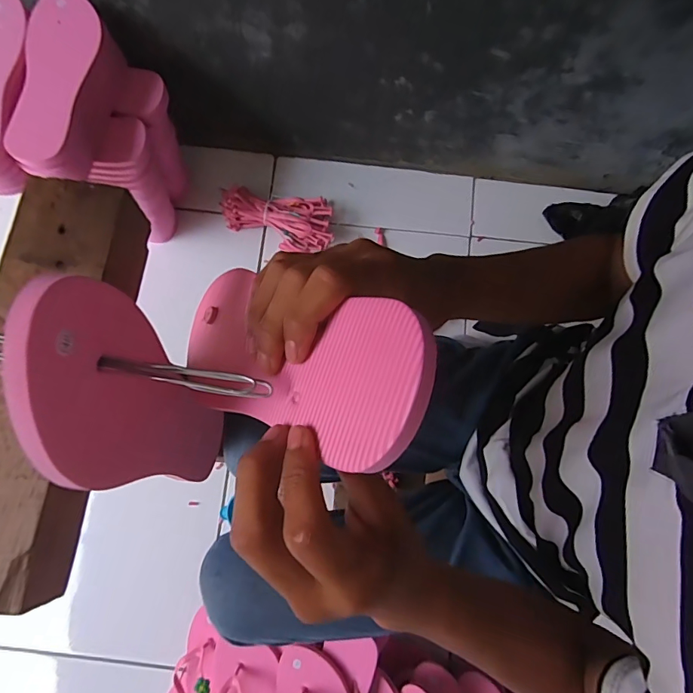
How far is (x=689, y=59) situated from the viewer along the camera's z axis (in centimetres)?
57.1

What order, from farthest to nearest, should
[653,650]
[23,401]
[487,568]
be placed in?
1. [487,568]
2. [653,650]
3. [23,401]

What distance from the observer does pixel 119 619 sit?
0.68m

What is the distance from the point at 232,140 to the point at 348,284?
2.487ft

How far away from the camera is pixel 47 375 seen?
18.0 cm

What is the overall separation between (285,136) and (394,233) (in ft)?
0.88

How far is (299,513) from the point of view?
0.566 ft

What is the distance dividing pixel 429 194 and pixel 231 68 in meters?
0.40

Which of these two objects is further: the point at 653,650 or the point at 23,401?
the point at 653,650

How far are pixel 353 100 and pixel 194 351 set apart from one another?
0.58 m

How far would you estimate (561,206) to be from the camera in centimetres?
80.3

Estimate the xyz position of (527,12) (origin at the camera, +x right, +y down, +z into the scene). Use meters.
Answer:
(0.223, -0.412, 0.549)

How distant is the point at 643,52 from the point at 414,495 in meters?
0.64

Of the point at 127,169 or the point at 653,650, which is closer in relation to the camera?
the point at 653,650

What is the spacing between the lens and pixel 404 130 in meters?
0.76

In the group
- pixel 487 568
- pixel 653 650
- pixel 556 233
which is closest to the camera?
pixel 653 650

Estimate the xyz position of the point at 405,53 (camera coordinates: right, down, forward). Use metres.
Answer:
(0.084, -0.417, 0.630)

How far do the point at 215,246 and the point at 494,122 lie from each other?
54.9cm

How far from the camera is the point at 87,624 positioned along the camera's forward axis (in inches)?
26.06

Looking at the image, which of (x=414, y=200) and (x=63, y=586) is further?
(x=414, y=200)

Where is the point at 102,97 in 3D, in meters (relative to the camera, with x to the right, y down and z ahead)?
(-0.344, -0.351, 0.621)

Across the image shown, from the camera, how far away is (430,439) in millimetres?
469

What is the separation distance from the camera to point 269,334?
0.22 metres
